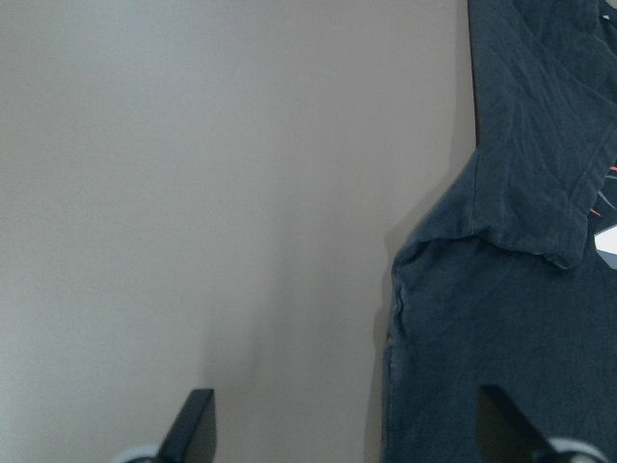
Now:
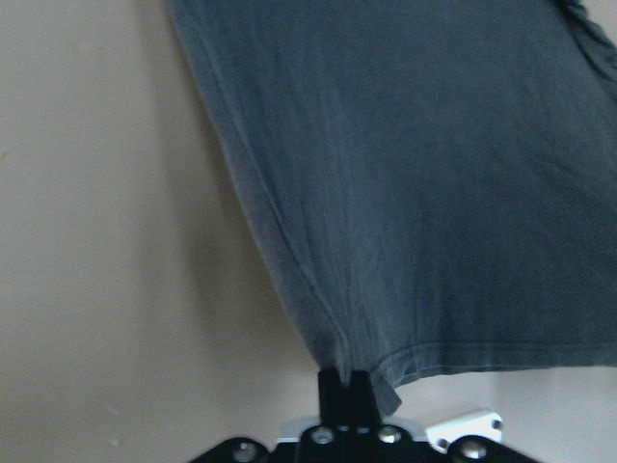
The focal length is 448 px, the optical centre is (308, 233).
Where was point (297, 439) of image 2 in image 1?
on the gripper
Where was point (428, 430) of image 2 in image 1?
out of view
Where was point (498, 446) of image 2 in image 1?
on the gripper
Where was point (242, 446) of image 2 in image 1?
on the gripper
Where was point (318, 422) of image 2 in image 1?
on the gripper
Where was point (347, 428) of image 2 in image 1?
on the gripper
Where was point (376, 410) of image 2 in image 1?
on the gripper
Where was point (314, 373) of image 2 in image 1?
out of view
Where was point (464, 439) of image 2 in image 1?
on the gripper
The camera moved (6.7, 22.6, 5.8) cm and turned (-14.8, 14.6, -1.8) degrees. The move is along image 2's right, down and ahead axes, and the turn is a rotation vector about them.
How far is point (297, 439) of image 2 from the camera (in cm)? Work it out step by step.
Same point in image 1: it moves with the camera, so can't triangulate
Estimated depth ≈ 10.9 cm
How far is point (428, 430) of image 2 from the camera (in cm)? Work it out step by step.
Same point in image 1: out of view, so can't triangulate
Estimated depth ≈ 33.6 cm
